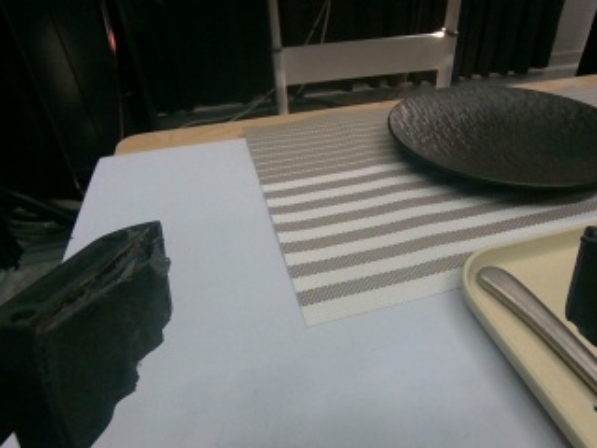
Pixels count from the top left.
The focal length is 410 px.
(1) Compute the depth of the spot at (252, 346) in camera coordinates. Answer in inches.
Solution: 8.1 in
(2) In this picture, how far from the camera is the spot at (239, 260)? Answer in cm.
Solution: 26.1 cm
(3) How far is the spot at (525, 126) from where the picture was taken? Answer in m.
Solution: 0.371 m
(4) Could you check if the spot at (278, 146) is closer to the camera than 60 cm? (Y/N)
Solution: Y
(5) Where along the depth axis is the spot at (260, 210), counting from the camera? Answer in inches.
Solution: 12.0 in
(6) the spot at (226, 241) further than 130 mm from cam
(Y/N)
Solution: Y
